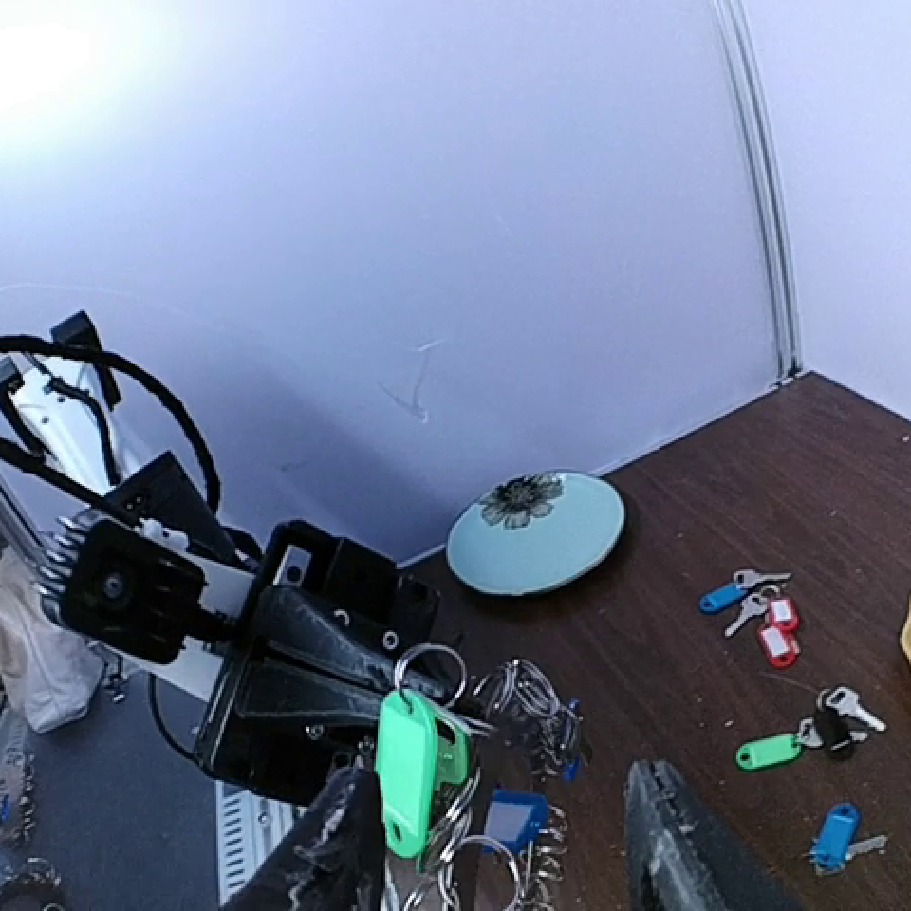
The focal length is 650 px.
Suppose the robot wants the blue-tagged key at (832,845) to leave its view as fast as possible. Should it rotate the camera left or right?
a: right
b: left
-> b
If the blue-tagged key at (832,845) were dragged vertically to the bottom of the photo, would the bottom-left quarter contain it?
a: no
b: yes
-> a
